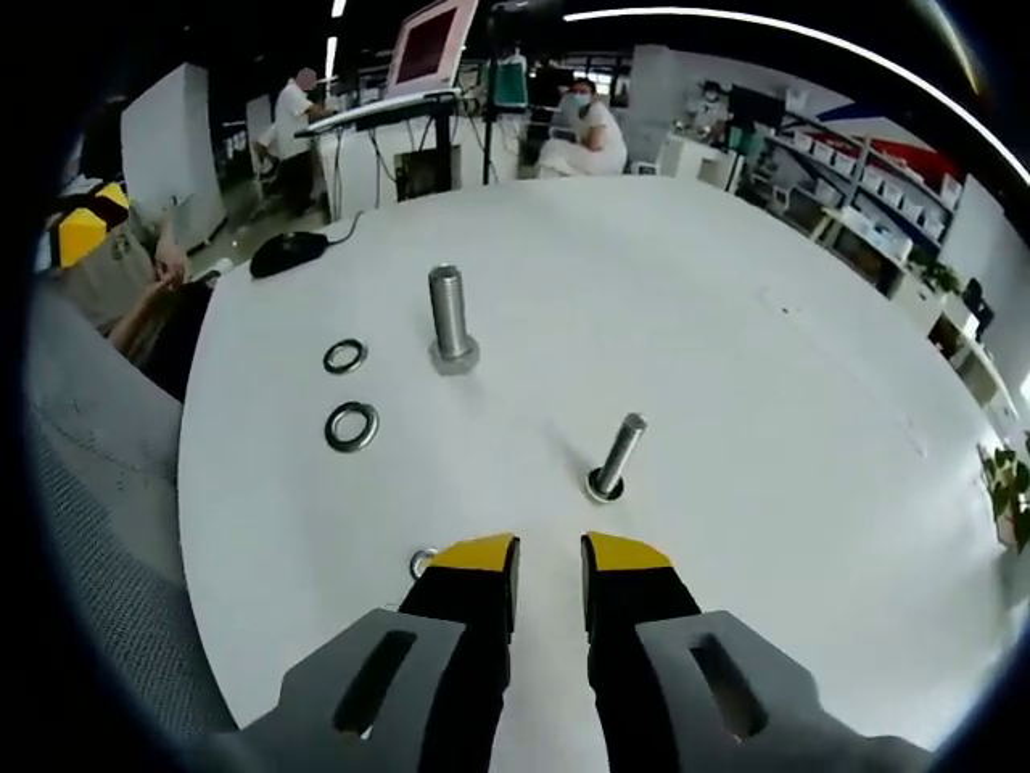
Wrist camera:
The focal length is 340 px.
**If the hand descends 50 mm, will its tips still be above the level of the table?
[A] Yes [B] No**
B

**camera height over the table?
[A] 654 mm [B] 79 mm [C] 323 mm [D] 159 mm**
D

